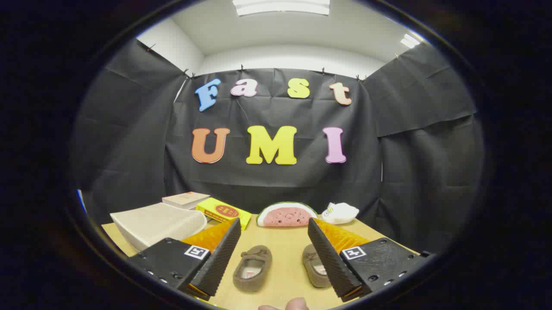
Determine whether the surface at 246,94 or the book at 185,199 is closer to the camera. book at 185,199
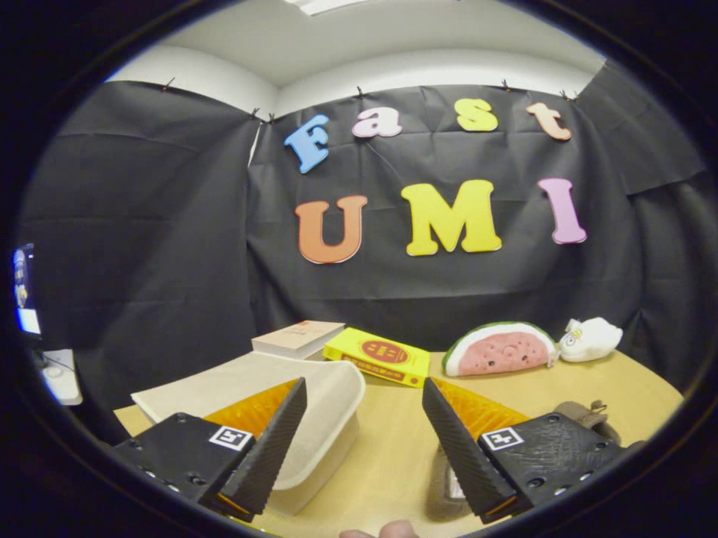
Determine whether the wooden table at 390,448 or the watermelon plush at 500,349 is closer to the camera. wooden table
